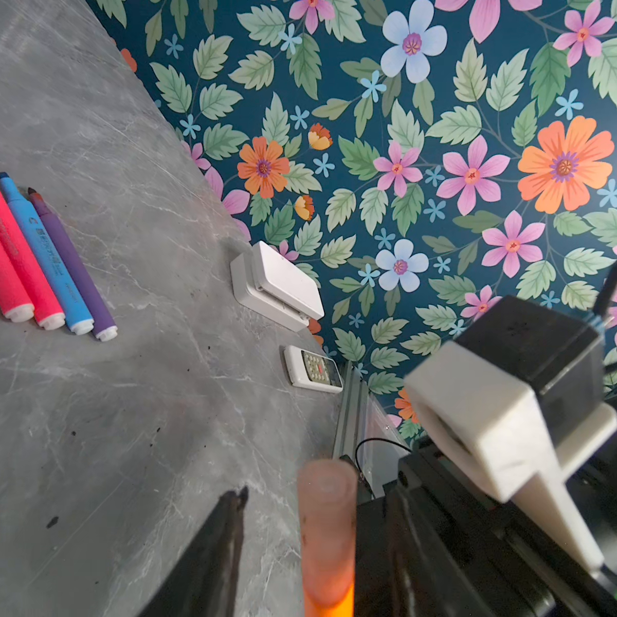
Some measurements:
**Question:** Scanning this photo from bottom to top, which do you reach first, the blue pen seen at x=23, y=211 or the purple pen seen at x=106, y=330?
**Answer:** The purple pen.

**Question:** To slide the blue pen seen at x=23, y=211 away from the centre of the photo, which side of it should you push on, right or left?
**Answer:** Right.

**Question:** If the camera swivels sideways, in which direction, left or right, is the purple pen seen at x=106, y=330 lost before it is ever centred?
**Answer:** Right.

